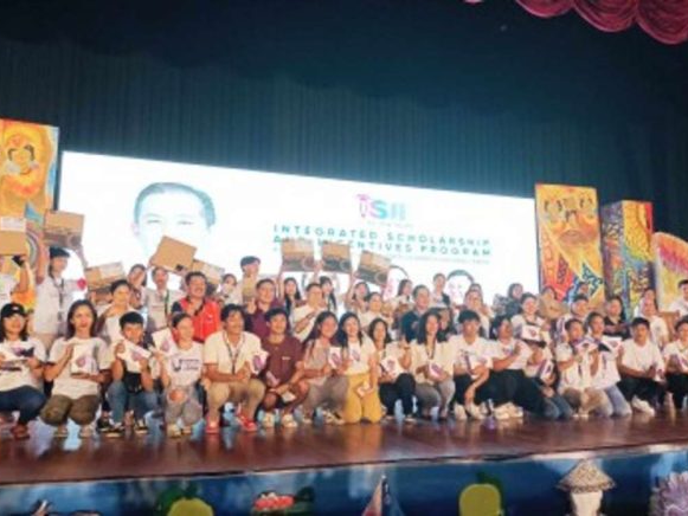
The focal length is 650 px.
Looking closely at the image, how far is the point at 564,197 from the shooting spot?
6.49m

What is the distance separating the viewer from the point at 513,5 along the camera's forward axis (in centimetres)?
578

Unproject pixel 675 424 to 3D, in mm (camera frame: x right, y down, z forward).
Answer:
(1754, 880, 3381)

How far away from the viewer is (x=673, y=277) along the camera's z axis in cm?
665

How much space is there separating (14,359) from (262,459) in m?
1.40

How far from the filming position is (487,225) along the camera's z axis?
614 centimetres

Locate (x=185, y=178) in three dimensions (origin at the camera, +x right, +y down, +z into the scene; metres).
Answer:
(-1.26, -0.64, 5.17)

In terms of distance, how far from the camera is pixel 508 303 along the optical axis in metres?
4.70

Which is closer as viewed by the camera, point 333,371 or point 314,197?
point 333,371

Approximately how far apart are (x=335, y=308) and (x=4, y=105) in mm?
2908

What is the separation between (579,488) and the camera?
2366 mm

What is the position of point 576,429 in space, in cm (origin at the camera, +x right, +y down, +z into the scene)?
(117, 86, 323)

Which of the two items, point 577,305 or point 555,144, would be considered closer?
point 577,305

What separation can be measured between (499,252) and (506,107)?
1612mm

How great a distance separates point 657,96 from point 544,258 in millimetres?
2455

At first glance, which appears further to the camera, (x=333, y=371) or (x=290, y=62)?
(x=290, y=62)

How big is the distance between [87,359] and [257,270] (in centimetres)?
130

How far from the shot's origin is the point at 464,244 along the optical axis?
233 inches

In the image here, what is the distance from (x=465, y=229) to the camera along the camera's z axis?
601 centimetres

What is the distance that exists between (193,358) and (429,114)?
3.93 metres

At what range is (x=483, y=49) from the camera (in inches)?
243

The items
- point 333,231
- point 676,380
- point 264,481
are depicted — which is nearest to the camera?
point 264,481

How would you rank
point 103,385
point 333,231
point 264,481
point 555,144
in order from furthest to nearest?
1. point 555,144
2. point 333,231
3. point 103,385
4. point 264,481
